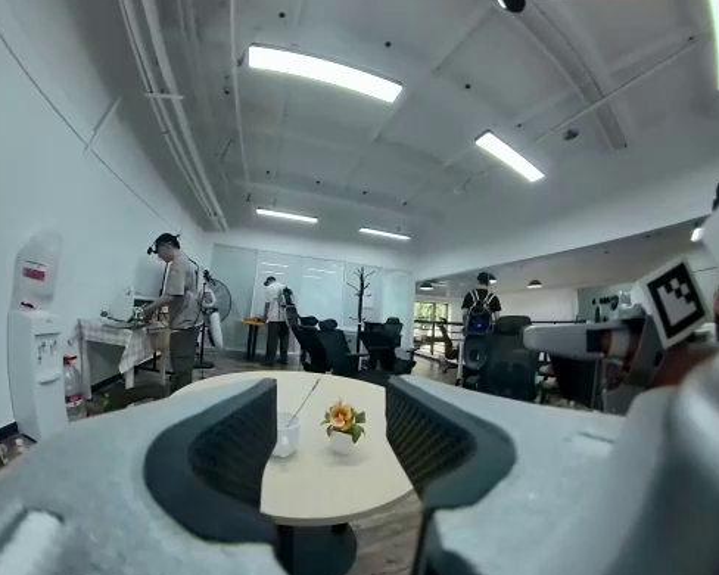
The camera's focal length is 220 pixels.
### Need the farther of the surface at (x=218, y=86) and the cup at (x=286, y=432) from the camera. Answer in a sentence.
The surface at (x=218, y=86) is further.

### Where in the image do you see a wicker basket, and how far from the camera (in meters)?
I can't see the wicker basket here.

